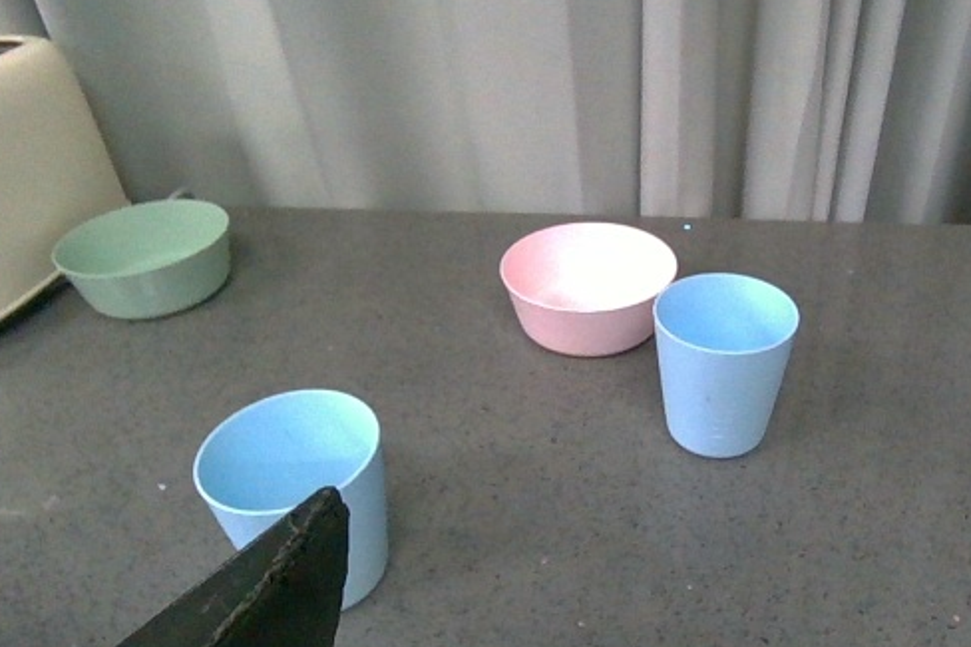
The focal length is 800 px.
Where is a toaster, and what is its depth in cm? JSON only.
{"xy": [42, 174], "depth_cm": 60.3}
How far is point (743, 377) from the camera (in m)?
0.408
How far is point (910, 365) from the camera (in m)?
0.523
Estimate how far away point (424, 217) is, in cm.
72.3
